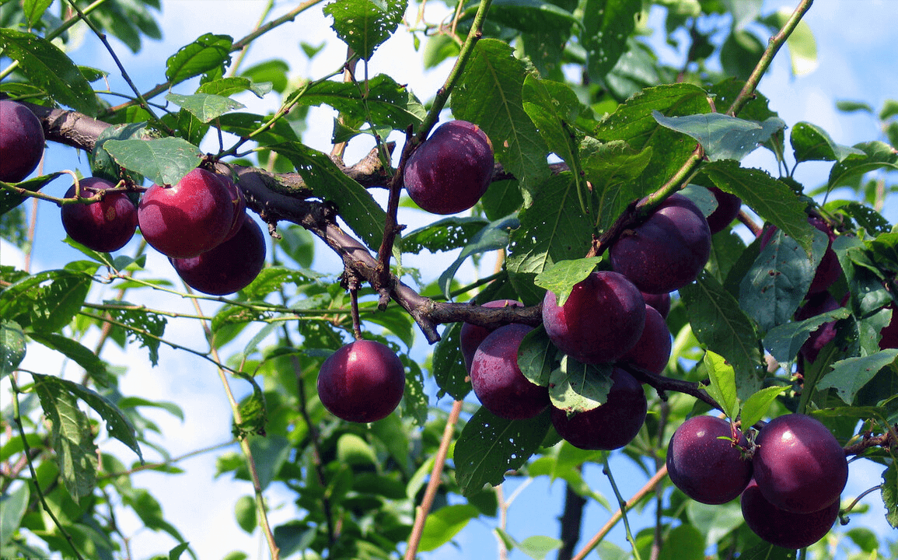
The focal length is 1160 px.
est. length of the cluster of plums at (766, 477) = 3 in
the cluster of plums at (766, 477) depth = 18 in
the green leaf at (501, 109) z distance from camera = 20 in
